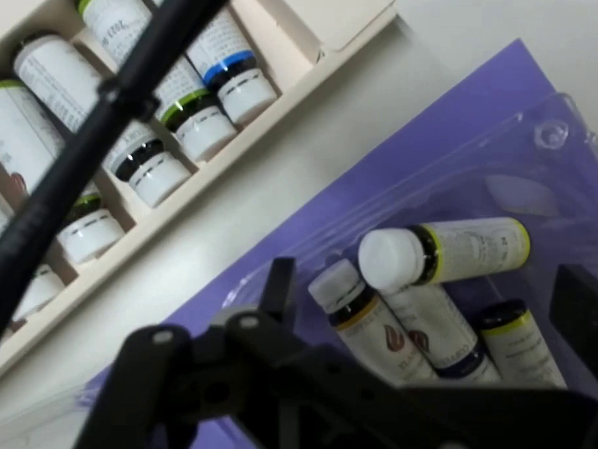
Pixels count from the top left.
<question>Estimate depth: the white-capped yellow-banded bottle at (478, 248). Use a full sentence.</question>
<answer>The depth of the white-capped yellow-banded bottle at (478, 248) is 18.3 centimeters.</answer>
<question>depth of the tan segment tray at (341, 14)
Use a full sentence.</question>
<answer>The tan segment tray at (341, 14) sits 19.2 centimeters from the camera.</answer>
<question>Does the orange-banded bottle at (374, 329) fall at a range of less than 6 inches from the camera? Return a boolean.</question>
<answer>False</answer>
